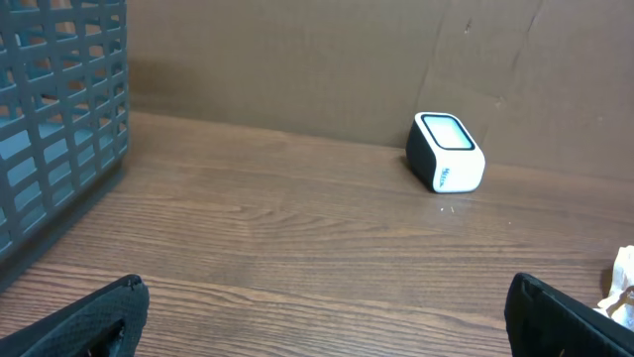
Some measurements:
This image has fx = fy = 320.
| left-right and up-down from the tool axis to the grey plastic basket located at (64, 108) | 21.9 centimeters left, then 0.6 centimeters up |
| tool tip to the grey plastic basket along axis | 20.3 centimeters |
